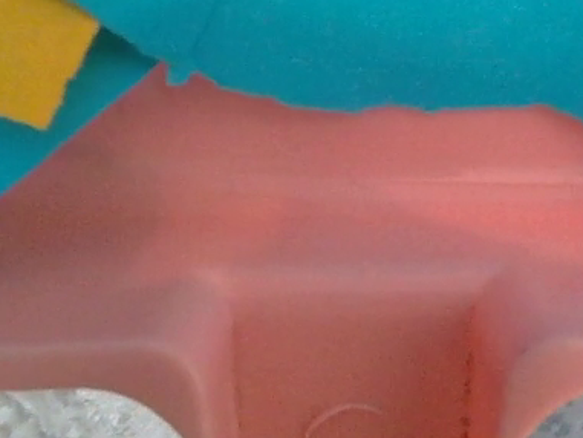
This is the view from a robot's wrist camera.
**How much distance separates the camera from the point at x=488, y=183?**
6 cm

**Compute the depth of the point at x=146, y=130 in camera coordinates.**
7 cm

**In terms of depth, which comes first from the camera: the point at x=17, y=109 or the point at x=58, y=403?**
The point at x=17, y=109

